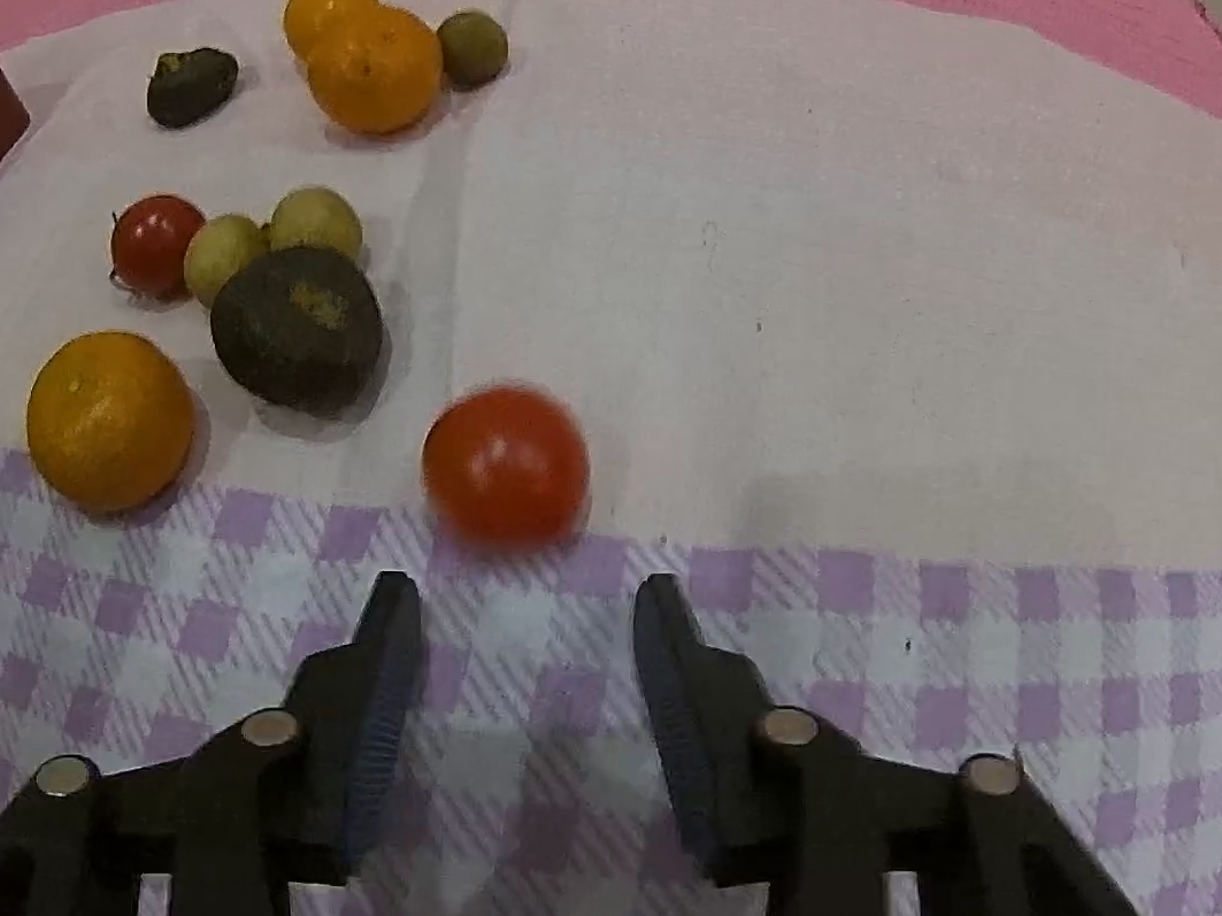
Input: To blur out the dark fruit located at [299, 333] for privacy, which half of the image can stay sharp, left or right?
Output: right
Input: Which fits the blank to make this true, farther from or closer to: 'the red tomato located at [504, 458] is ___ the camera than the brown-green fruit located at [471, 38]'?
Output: closer to
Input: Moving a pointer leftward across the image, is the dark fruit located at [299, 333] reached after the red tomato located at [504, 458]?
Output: yes
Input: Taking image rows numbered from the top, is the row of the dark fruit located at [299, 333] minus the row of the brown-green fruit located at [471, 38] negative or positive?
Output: positive
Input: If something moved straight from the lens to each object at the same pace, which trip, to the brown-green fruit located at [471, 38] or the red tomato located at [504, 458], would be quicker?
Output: the red tomato
